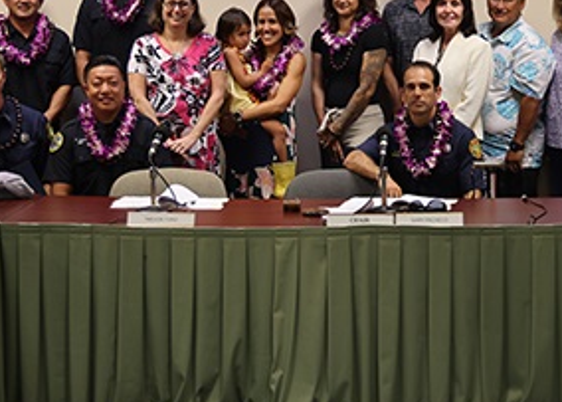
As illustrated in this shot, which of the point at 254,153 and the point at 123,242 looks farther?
the point at 254,153

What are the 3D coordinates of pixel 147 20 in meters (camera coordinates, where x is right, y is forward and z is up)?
(-0.71, 7.09, 0.96)

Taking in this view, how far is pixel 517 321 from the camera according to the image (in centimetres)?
461

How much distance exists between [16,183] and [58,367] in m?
0.77

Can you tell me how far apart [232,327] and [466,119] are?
6.68 ft

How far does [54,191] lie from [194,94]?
1064mm

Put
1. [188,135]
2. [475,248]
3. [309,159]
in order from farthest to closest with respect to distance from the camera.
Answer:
[309,159] > [188,135] > [475,248]

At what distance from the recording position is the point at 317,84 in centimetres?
683

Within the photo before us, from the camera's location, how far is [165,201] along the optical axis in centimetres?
496

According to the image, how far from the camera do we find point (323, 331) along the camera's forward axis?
4.66 meters

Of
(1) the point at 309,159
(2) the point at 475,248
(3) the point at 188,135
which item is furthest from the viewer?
(1) the point at 309,159

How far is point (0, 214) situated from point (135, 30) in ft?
7.80

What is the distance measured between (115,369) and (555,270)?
62.0 inches

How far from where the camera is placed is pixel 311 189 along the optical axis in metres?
5.26

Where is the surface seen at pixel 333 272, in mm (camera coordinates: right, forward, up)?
(182, 4598, -245)

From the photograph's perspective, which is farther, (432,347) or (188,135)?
(188,135)

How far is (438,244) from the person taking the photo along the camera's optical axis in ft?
15.0

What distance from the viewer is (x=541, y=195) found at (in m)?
7.10

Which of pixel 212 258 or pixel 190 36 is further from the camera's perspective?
pixel 190 36

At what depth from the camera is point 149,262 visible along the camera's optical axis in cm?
468

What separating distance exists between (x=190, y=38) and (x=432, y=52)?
46.4 inches

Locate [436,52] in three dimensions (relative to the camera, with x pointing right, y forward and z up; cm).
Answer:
(75, 637, 72)

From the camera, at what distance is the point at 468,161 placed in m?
5.24
